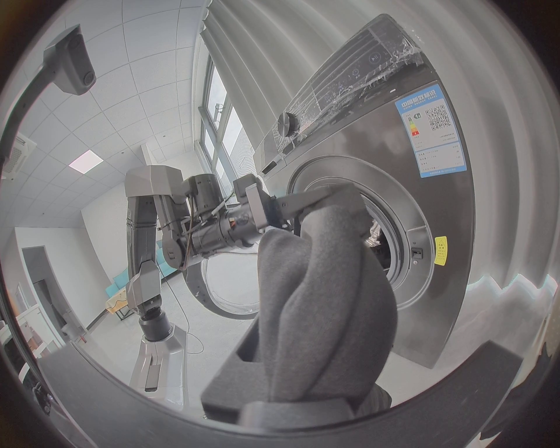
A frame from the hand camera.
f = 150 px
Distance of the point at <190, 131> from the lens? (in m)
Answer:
2.872
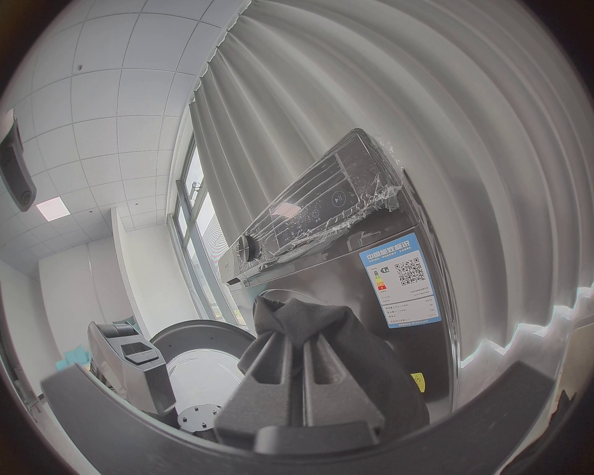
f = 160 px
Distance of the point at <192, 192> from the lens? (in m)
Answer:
2.155
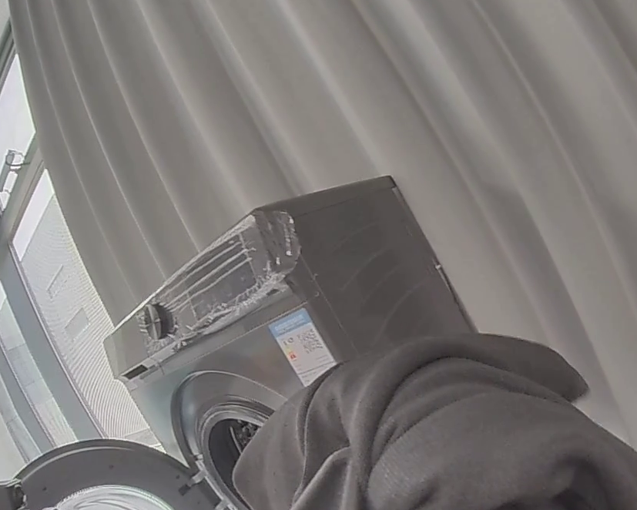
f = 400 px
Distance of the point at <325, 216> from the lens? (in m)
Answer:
0.568
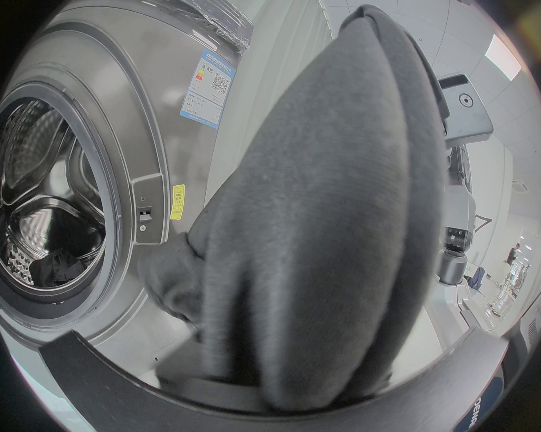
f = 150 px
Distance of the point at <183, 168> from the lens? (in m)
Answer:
0.184
